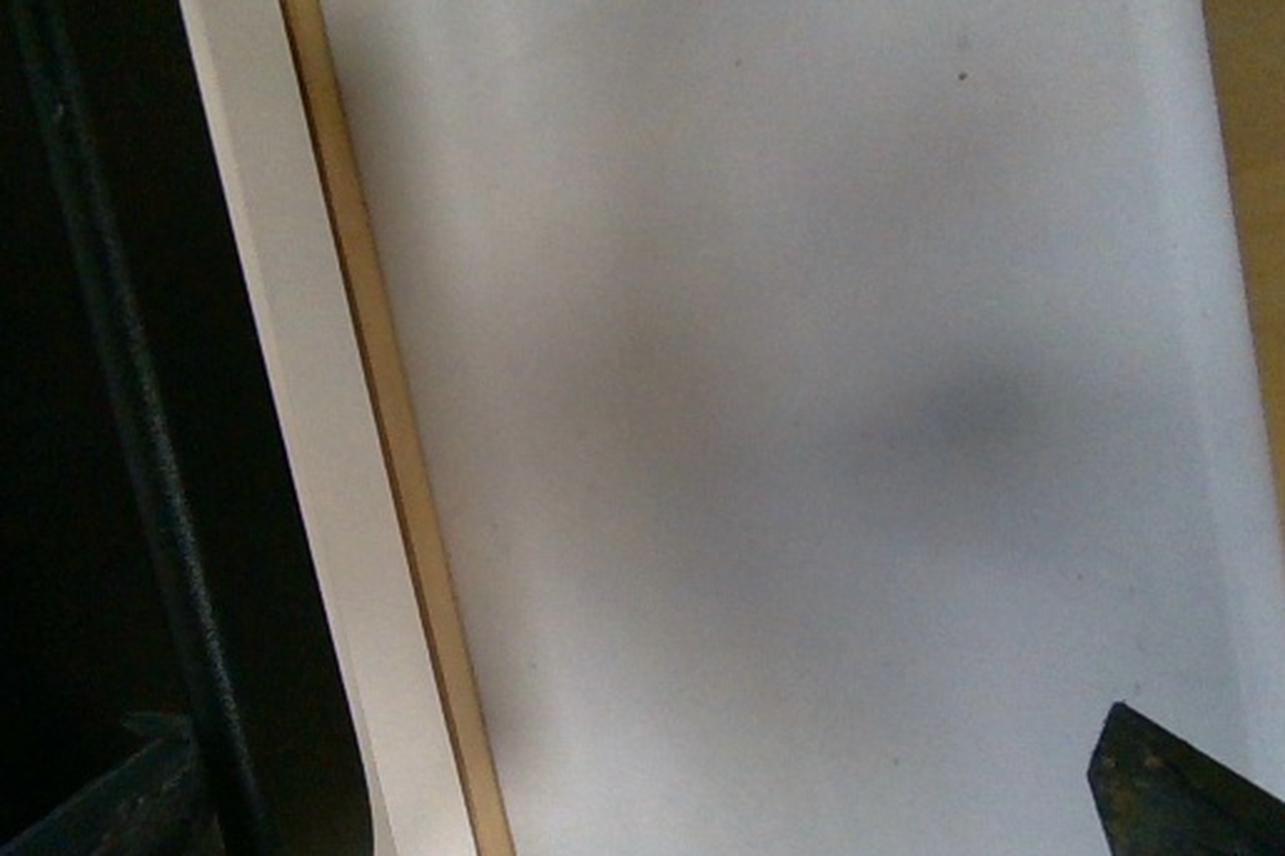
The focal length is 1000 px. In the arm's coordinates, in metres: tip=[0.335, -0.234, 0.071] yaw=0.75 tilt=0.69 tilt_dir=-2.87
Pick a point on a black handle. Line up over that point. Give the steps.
Black handle: at (108, 430)
Going straight down, the gripper lands at: (987, 539)
Error right in the picture ≈ -0.037 m
Error up in the picture ≈ 0.033 m
Picture right, in the arm's axes = (cos(yaw), sin(yaw)) = (cos(0.75), sin(0.75)) = (0.732, 0.682)
Picture up, in the arm's axes = (-sin(yaw), cos(yaw)) = (-0.682, 0.732)
Move = error right × picture right + error up × picture up = -0.037 × (0.732, 0.682) + 0.033 × (-0.682, 0.732) = (-0.050, -0.001) m
Target = tip + move = (0.335, -0.234) + (-0.050, -0.001) = (0.285, -0.235) m
Distance to move = √((-0.050)² + (-0.001)²) = 0.050 m
Lined up already (within 0.02 m)? 0.050 ≥ 0.02, so no
